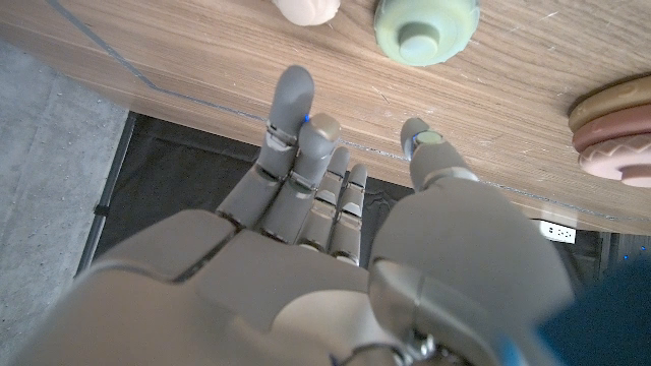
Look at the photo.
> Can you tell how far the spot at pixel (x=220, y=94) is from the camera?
0.372 metres
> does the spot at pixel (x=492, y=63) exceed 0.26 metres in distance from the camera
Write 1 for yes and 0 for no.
0
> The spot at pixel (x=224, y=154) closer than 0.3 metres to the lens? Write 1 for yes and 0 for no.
0
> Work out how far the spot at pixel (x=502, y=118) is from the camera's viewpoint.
0.251 metres
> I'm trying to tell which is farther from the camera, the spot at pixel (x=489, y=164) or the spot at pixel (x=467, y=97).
The spot at pixel (x=489, y=164)
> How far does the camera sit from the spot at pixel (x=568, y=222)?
0.675 metres
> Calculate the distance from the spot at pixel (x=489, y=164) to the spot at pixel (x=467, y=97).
0.211 metres
